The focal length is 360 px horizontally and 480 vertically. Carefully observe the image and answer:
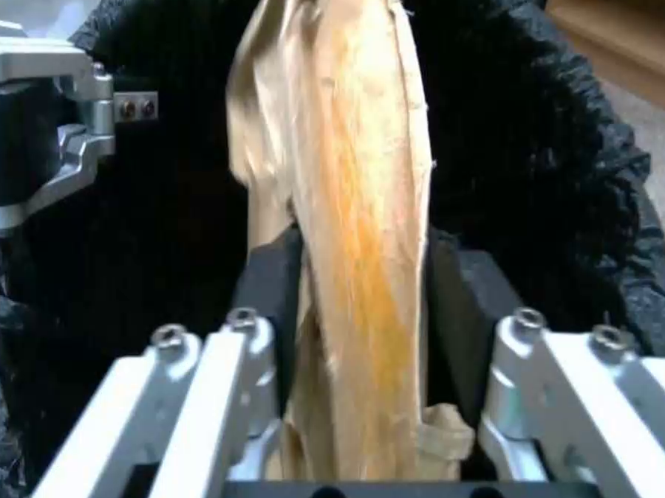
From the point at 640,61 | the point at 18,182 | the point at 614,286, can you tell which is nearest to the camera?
the point at 18,182

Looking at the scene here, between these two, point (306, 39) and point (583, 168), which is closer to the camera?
point (306, 39)

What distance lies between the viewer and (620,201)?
0.497ft

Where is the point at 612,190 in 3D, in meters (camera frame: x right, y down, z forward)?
(0.121, -0.019, 0.154)

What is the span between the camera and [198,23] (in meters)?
0.19

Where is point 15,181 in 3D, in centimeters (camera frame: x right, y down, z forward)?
(-10.2, -1.6, 11.4)

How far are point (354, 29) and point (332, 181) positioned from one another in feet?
0.14

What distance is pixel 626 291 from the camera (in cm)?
14.2

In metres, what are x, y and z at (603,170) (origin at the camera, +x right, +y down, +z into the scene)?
(0.119, -0.026, 0.156)

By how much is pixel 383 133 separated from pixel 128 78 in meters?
0.12

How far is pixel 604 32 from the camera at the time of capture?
2.887ft

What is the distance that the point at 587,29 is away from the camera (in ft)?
2.93

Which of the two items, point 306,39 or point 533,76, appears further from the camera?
point 533,76

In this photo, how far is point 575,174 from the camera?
167mm

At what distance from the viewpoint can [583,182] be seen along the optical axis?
16.4 cm

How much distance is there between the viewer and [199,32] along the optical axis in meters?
0.19

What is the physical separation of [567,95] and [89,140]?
0.21 meters

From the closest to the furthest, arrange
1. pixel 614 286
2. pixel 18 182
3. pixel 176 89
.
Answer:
1. pixel 18 182
2. pixel 614 286
3. pixel 176 89

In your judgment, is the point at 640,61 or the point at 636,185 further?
the point at 640,61

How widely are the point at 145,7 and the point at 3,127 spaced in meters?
0.08

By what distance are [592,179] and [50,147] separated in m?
0.22

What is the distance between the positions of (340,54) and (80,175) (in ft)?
0.34

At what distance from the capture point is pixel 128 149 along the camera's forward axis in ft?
0.57
